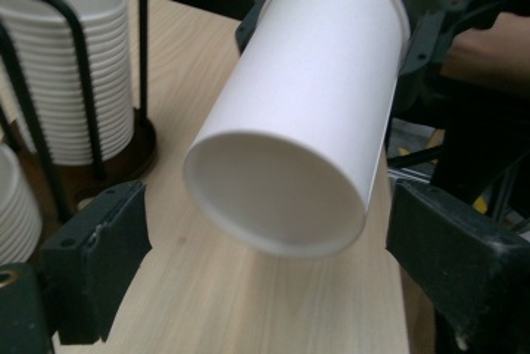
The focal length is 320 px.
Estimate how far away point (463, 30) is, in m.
0.144
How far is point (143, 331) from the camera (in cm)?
16.8
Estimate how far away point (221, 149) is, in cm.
9.1
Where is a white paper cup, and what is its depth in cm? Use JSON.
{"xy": [281, 161], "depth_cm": 8.7}
